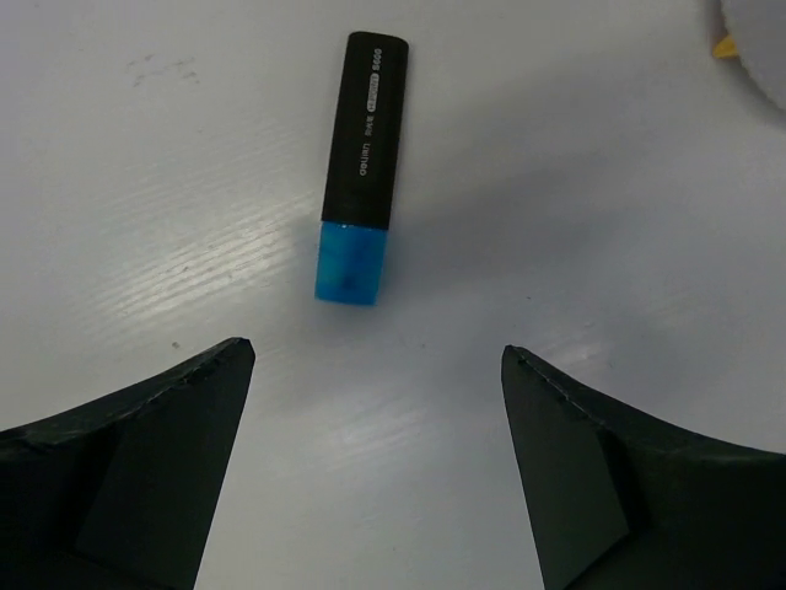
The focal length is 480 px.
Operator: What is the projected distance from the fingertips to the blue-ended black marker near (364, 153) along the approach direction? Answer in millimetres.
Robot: 78 millimetres from the fingertips.
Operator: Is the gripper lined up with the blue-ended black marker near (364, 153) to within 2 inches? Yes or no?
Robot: Yes.
